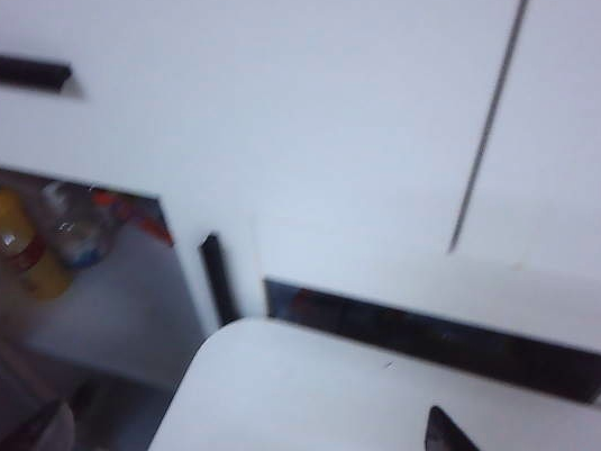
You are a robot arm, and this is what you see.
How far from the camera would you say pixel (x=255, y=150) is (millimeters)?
approximately 290 mm

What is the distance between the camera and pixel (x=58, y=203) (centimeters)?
approximately 74.7 cm

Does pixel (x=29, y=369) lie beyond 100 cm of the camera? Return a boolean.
false

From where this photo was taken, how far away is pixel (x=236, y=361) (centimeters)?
approximately 39.2 cm

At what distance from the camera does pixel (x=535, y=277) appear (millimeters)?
approximately 305 mm

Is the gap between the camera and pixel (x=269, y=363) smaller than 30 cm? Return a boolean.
false

